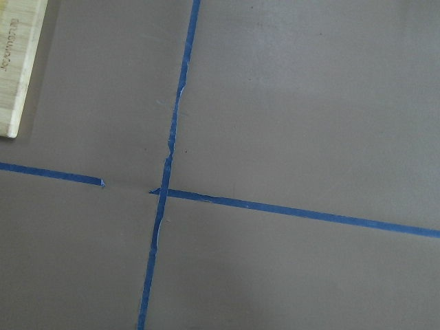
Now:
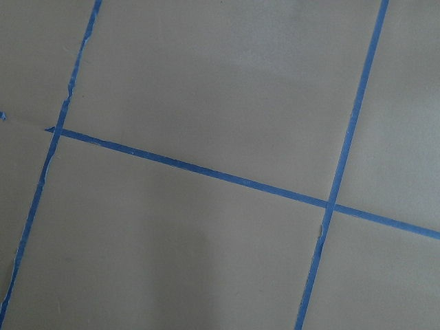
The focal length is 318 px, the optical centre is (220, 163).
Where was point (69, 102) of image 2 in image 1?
[171, 159]
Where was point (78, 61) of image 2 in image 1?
[175, 115]
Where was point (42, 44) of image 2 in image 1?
[133, 100]
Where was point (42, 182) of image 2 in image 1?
[155, 249]
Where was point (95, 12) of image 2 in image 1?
[187, 59]
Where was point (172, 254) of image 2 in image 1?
[304, 309]
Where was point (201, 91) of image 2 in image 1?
[311, 132]
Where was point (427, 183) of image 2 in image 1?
out of view
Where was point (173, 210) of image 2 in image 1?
[299, 263]
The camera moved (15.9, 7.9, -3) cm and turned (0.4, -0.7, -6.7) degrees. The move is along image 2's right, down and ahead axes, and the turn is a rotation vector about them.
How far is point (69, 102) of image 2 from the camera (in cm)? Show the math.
Match in image 1: (171, 159)
Lens distortion: small
With the camera's turn undone = (171, 159) rotated by (-0.4, 0.7, 6.7) degrees = (176, 156)
Disparity in x = 176 − 69 = 107 px
Pixels from centre = 176 − 220 = -44 px
Depth = (focal length × move right − pixels from centre × move ahead) ÷ disparity = (318 × 15.9 − (-44) × (-3)) ÷ 107 = (5056.2 − 132) ÷ 107 = 4924.2 ÷ 107 = 46.0 cm
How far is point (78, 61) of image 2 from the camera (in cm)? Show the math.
Match in image 1: (175, 115)
Lens distortion: small
With the camera's turn undone = (175, 115) rotated by (-0.4, 0.7, 6.7) degrees = (185, 113)
Disparity in x = 185 − 78 = 107 px
Pixels from centre = 185 − 220 = -35 px
Depth = (focal length × move right − pixels from centre × move ahead) ÷ disparity = (318 × 15.9 − (-35) × (-3)) ÷ 107 = (5056.2 − 105) ÷ 107 = 4951.2 ÷ 107 = 46.3 cm
